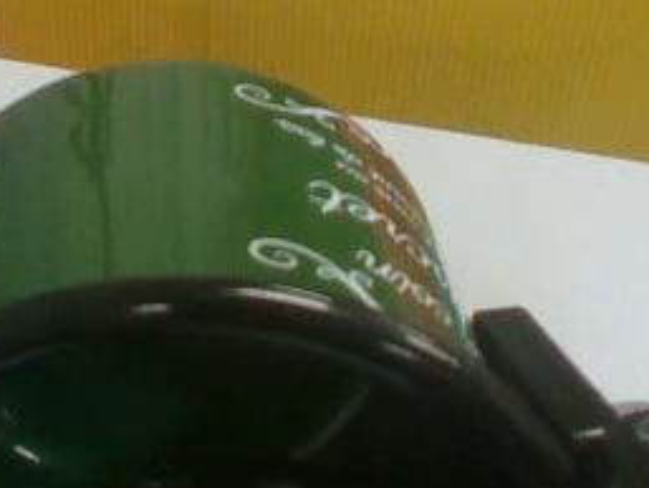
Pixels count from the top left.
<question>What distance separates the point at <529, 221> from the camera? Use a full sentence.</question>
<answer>The distance between the camera and the point at <529, 221> comes out to 60.6 centimetres.</answer>
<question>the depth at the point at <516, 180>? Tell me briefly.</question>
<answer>The point at <516, 180> is at a depth of 62.0 centimetres.</answer>
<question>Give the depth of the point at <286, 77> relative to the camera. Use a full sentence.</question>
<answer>From the lens, the point at <286, 77> is about 96.6 centimetres away.</answer>
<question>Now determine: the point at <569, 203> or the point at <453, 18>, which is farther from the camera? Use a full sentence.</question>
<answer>Between the point at <453, 18> and the point at <569, 203>, the one that lies farther from the camera is the point at <453, 18>.</answer>
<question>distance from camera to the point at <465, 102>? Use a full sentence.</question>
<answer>The distance between the lens and the point at <465, 102> is 95.9 centimetres.</answer>
